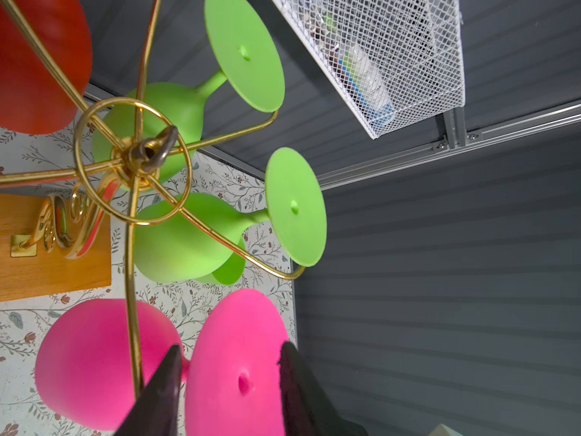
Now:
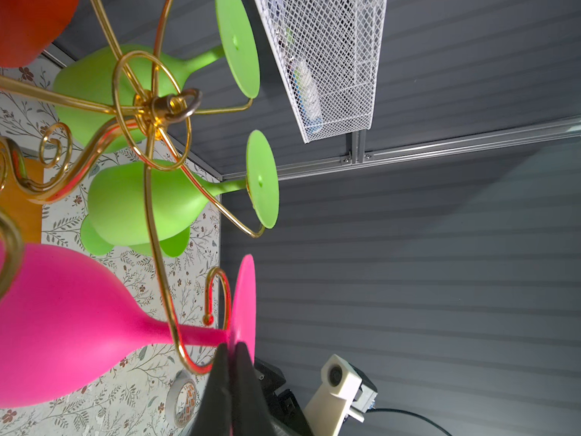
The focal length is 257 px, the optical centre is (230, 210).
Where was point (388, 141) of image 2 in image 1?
[501, 112]
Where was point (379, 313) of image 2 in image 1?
[518, 344]
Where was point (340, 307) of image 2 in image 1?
[454, 332]
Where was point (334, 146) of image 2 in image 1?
[423, 131]
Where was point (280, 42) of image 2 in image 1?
[312, 34]
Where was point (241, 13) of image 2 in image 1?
[250, 17]
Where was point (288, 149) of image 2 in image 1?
[364, 145]
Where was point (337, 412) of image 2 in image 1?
out of view
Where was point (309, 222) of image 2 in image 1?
[398, 227]
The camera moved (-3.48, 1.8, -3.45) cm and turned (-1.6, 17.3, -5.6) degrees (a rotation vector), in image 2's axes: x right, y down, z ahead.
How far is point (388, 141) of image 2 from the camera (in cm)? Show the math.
In image 1: (501, 112)
Lens distortion: small, but non-square pixels can throw off triangulation
Depth ≈ 71.8 cm
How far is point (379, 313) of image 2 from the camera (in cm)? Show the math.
In image 1: (518, 344)
Lens distortion: small, but non-square pixels can throw off triangulation
Depth ≈ 70.1 cm
